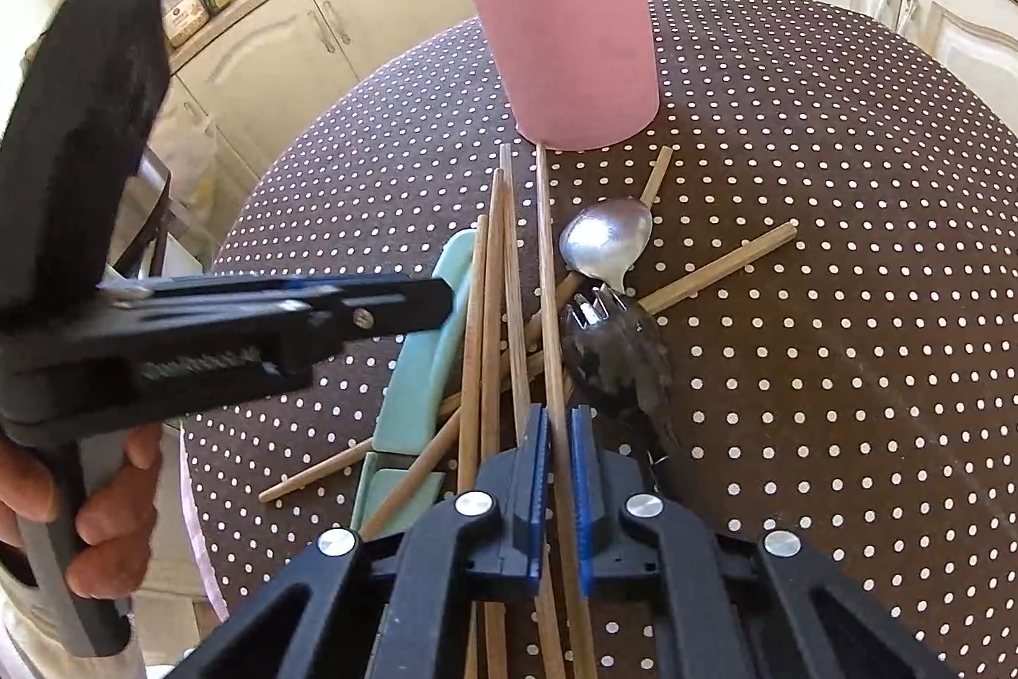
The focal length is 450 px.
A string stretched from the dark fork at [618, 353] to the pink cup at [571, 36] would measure 5 inches.
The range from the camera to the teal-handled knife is 6 inches.
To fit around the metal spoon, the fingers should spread 1 inch.
